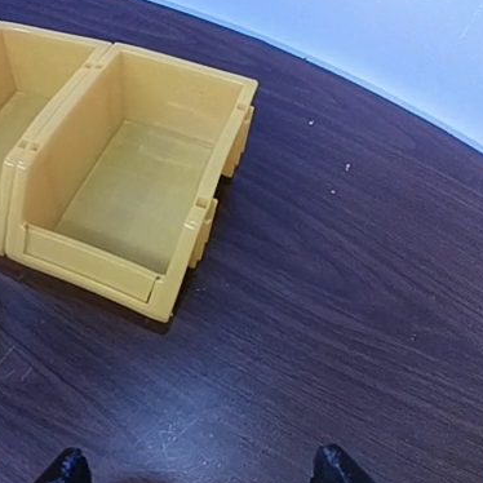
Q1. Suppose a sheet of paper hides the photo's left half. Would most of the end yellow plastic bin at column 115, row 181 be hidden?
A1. Yes

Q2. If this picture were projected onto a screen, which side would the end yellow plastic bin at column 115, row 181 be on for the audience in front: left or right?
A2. Left

